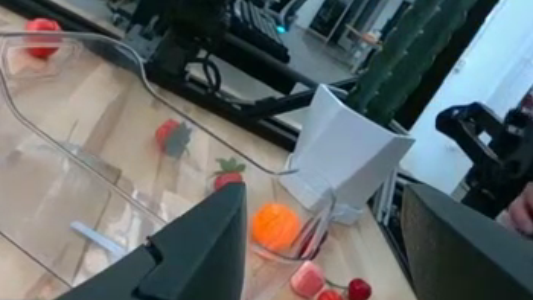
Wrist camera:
To line up with the fruit seen at (329,297), the gripper must shift right.
In the wrist camera frame, the gripper points at the fruit seen at (329,297) by going down.
In camera coordinates, the fruit seen at (329,297) has a depth of 38 cm.
